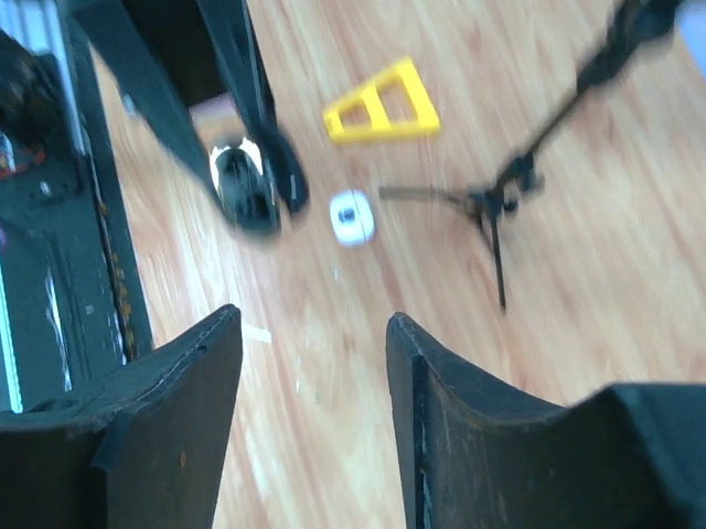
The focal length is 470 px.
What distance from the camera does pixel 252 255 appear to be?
20.80 inches

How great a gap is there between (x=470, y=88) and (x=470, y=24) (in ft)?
0.295

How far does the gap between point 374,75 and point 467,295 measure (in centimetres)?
28.8

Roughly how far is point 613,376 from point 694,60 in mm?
401

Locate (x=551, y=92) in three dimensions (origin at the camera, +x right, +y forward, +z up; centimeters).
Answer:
(23.8, 57.6, 20.8)

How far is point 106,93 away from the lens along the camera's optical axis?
1.872 ft

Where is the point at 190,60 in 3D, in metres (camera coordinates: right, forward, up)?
(-0.081, 0.231, 0.102)

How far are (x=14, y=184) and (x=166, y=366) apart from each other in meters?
0.583

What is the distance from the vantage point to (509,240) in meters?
0.536

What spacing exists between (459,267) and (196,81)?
0.361m

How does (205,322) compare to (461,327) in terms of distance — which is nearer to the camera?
(205,322)

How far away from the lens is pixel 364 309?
1.698 feet

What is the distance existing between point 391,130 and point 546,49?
22.8cm

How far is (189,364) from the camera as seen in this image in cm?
9.5

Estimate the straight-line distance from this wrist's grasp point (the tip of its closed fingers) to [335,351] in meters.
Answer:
0.366

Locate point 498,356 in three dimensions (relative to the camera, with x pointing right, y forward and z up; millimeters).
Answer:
(153, 509, -97)

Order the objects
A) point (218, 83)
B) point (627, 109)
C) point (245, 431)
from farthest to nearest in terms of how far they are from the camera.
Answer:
point (627, 109)
point (245, 431)
point (218, 83)

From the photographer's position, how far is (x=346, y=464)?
0.484 m

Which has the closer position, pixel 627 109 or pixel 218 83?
pixel 218 83

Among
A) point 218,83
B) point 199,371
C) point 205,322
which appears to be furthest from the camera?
point 218,83

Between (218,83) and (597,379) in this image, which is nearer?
(218,83)

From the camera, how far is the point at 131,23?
18.5 cm

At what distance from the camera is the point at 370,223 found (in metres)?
0.517

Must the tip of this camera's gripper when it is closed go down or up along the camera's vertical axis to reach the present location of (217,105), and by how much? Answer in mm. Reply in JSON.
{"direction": "up", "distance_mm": 108}

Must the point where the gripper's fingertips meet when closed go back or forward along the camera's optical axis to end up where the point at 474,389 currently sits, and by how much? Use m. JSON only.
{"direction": "back", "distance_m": 0.065}

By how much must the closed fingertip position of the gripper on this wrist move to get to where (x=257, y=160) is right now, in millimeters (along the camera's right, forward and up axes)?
(-31, 64, 64)

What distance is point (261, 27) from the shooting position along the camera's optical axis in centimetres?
59.1
